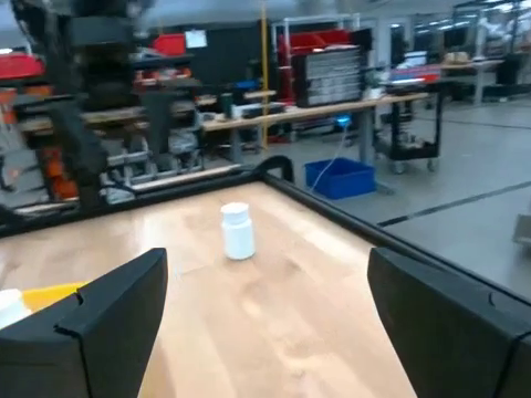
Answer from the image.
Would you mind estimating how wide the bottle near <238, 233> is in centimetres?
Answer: 4.1 cm
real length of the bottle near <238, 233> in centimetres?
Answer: 7.8 cm
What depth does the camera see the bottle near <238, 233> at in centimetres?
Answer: 47.5 cm
